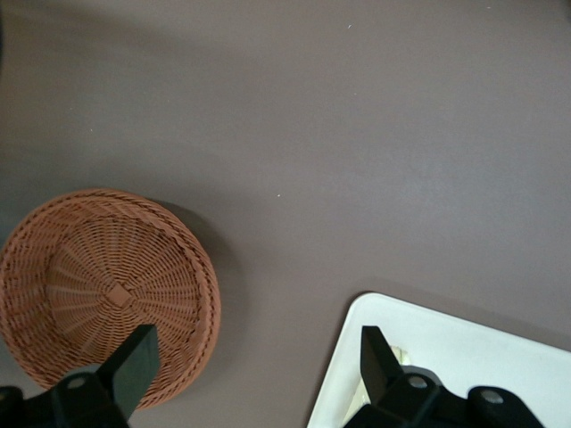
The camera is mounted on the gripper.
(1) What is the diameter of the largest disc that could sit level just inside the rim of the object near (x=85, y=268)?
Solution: 265 mm
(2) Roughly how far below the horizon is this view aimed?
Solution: 84°
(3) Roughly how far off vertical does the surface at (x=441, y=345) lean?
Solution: 90°
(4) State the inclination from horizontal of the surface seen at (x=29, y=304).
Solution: 58°
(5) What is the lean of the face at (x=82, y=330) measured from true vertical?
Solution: 89°
